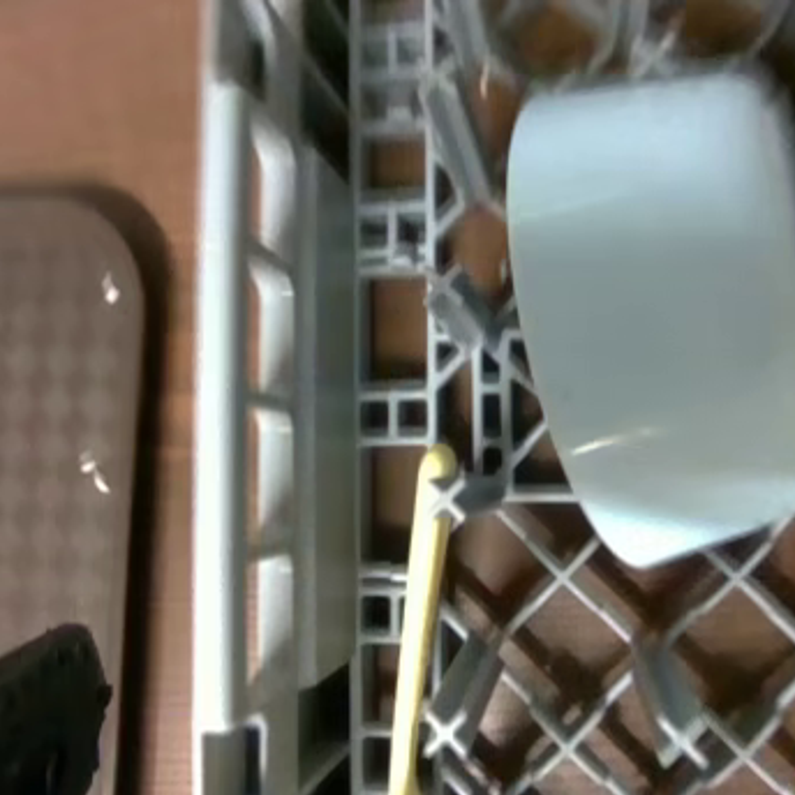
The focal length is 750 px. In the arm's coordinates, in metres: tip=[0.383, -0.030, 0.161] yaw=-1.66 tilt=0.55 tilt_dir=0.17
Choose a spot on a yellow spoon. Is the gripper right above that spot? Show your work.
Yellow spoon: pixel (435, 470)
Spot straight below the gripper: (535, 562)
Error right in the picture ≈ -0.029 m
Error up in the picture ≈ 0.031 m
Picture right, in the arm's axes = (cos(yaw), sin(yaw)) = (cos(-1.66), sin(-1.66)) = (-0.089, -0.996)
Picture up, in the arm's axes = (-sin(yaw), cos(yaw)) = (0.996, -0.089)
Move = error right × picture right + error up × picture up = -0.029 × (-0.089, -0.996) + 0.031 × (0.996, -0.089) = (0.033, 0.026) m
Goal = tip + move = (0.383, -0.030) + (0.033, 0.026) = (0.416, -0.004) m
Distance to move = √(0.033² + 0.026²) = 0.042 m
Lined up (within 0.02 m)? 0.042 ≥ 0.02, so no
